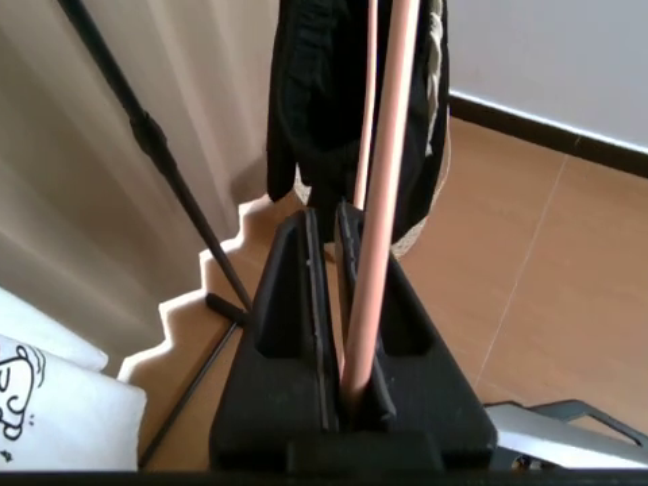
[request] please estimate depth for the surface at x=417, y=335
(A) 141 mm
(B) 94 mm
(C) 63 mm
(D) 42 mm
[reply] B
[request] Please estimate how far the surface at x=165, y=416 lies from the surface at x=31, y=436.
(A) 635 mm
(B) 375 mm
[reply] A
[request] Need depth of the surface at x=562, y=446 from the camera.
(A) 516 mm
(B) 806 mm
[reply] B
[request] Which is closer to where the photo was taken from, the surface at x=68, y=420 or the surface at x=165, y=416?
(A) the surface at x=165, y=416
(B) the surface at x=68, y=420
[reply] B
[request] The surface at x=469, y=257 nearer to the lens than the surface at x=31, y=436?
(A) Yes
(B) No
[reply] B
[request] If you stretched a string from the surface at x=562, y=446 straight to the surface at x=68, y=420, how long would it be?
(A) 455 mm
(B) 826 mm
[reply] B
[request] Estimate the camera's range to the surface at x=506, y=335.
(A) 3812 mm
(B) 2132 mm
(C) 6816 mm
(D) 1193 mm
[reply] D
